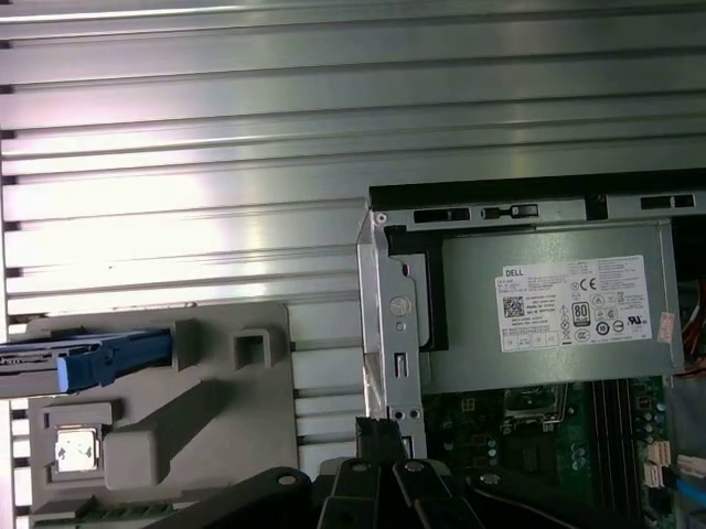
At its longest, the grey power supply at [552, 303] measures roughly 11.7 centimetres.
